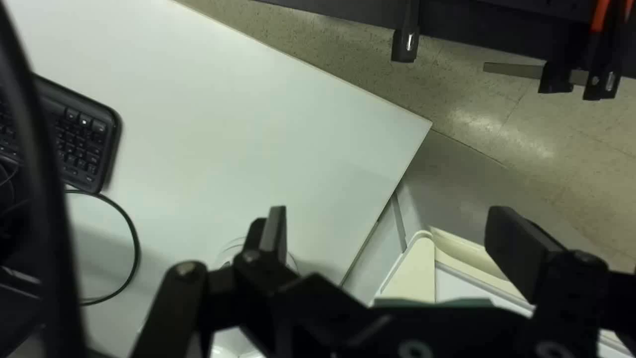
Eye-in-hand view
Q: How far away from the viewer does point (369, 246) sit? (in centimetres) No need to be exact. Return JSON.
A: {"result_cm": 70}
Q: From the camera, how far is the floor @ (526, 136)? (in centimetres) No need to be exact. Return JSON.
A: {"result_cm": 125}
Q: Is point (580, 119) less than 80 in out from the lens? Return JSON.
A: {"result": true}
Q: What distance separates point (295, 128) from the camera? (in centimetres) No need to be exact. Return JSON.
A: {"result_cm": 61}
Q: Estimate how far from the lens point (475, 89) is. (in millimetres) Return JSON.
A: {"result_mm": 1220}
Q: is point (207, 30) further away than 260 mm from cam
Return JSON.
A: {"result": true}
